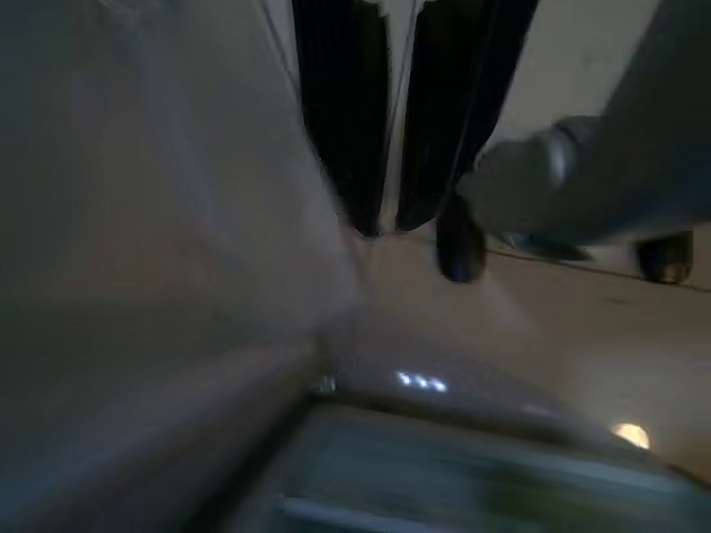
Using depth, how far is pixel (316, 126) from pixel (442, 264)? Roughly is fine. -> 0.62 m
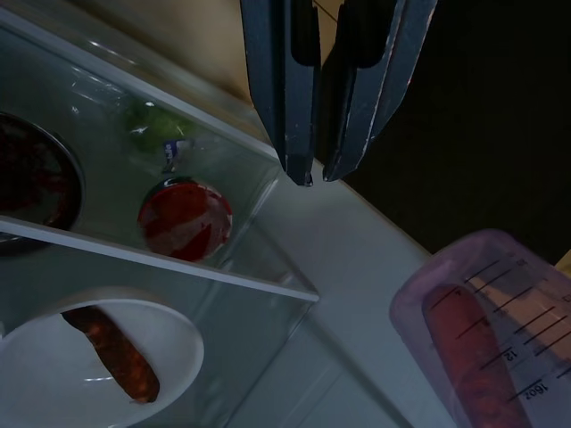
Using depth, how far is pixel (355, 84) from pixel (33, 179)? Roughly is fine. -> 0.44 m
